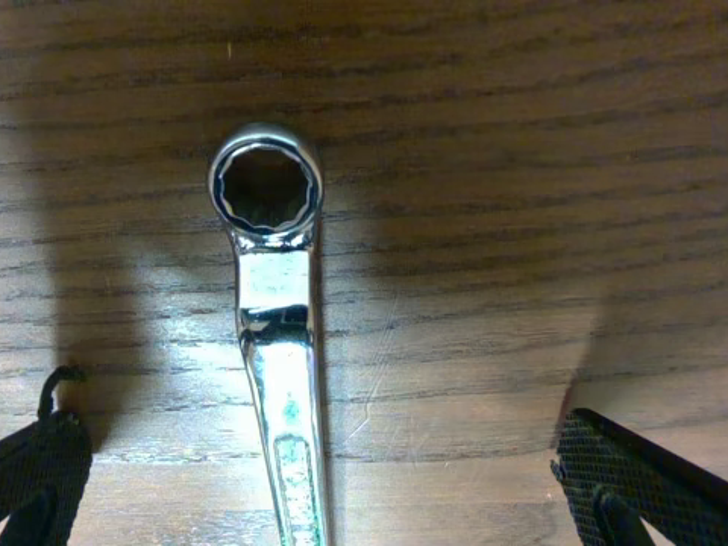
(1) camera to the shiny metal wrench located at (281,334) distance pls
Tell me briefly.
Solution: Estimated at 7.2 cm.
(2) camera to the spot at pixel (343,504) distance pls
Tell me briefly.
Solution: Estimated at 10.9 cm.
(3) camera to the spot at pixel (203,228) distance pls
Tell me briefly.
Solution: Estimated at 7.5 cm.
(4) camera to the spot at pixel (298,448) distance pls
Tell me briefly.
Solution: Estimated at 8.3 cm.
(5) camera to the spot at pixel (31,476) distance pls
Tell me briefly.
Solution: Estimated at 7.2 cm.
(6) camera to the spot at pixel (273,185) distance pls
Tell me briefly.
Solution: Estimated at 6.7 cm.
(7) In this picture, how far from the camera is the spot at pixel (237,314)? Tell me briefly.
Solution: 7.1 cm.
